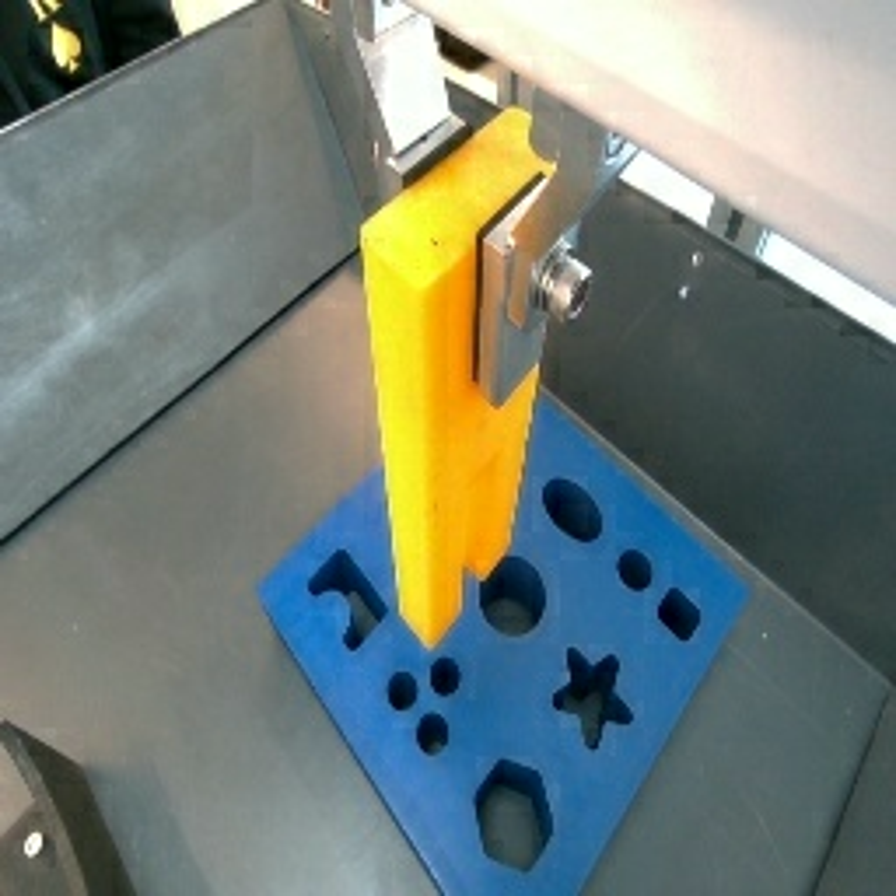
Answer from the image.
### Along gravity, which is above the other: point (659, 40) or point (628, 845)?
Point (659, 40)

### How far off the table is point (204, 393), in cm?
About 0.0 cm

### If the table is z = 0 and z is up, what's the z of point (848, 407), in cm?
About 11.1 cm

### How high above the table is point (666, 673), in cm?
About 4.9 cm

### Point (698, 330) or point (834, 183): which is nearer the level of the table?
Point (698, 330)

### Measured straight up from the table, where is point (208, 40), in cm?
About 14.7 cm

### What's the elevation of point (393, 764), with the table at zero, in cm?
About 5.0 cm

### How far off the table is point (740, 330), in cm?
About 11.2 cm

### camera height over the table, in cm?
About 37.4 cm

